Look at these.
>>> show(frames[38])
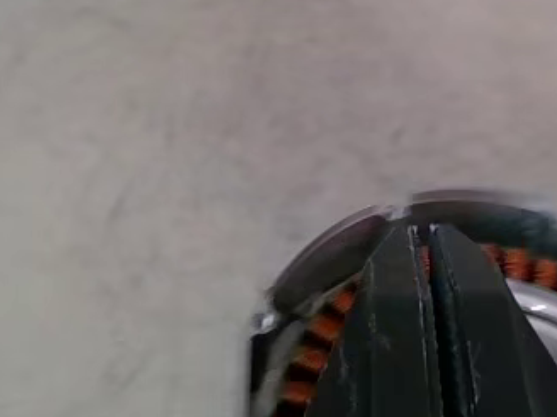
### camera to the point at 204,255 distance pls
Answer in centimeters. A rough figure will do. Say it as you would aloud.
Fifteen centimetres

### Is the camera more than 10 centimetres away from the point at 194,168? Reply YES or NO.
YES

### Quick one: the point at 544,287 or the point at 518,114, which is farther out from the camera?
The point at 518,114

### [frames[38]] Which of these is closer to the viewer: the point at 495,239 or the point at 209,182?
The point at 495,239

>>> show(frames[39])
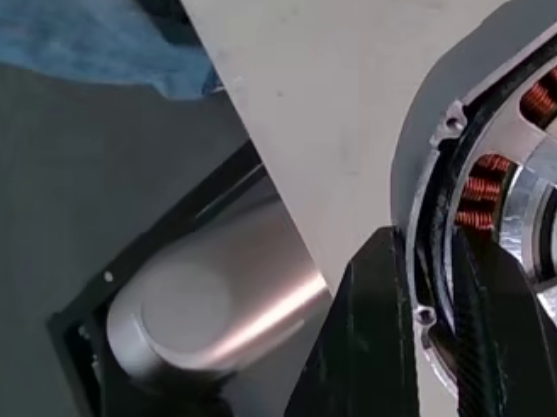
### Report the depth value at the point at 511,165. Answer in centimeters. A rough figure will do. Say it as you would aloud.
Nine centimetres

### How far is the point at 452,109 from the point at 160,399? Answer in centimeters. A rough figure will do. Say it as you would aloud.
Thirty-four centimetres

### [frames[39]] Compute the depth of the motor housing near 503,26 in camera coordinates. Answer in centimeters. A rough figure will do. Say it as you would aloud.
Ten centimetres

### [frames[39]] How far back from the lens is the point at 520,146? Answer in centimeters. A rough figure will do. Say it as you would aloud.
Nine centimetres

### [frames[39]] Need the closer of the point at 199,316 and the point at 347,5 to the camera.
The point at 347,5

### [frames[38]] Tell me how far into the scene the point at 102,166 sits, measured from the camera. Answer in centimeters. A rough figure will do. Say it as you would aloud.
Seventeen centimetres

